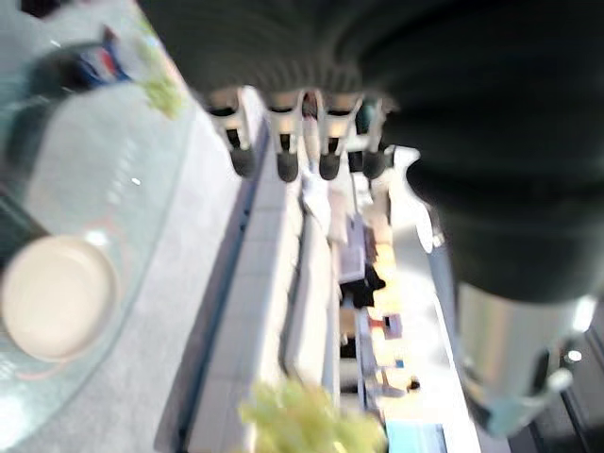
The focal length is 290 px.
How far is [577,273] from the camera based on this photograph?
90mm

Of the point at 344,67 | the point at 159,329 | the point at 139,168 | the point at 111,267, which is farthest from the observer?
the point at 159,329

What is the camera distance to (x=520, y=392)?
0.138 meters

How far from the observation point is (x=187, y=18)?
0.062 meters

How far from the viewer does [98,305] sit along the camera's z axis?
51.4 centimetres

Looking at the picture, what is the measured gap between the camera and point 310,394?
0.240 meters

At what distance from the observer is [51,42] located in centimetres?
47.4

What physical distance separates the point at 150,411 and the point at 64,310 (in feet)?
3.130

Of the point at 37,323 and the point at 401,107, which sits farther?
the point at 37,323

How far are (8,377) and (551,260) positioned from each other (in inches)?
24.02

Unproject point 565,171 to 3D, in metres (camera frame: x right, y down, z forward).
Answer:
(0.061, -0.017, 0.071)

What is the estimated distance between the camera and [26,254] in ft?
1.377

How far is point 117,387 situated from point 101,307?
71.3 centimetres

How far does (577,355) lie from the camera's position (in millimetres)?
131

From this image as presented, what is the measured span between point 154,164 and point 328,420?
27.51 inches

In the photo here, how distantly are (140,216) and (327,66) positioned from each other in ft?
2.286

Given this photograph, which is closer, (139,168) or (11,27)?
(11,27)

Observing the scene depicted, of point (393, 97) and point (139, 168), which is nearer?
point (393, 97)

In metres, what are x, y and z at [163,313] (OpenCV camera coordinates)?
(-0.610, 0.297, 1.255)

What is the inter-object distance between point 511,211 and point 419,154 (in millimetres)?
30

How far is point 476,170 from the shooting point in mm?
80

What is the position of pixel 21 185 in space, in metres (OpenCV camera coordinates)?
(-0.418, -0.085, 0.431)

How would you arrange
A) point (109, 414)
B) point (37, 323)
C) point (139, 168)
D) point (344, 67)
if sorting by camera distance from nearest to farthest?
point (344, 67), point (37, 323), point (139, 168), point (109, 414)
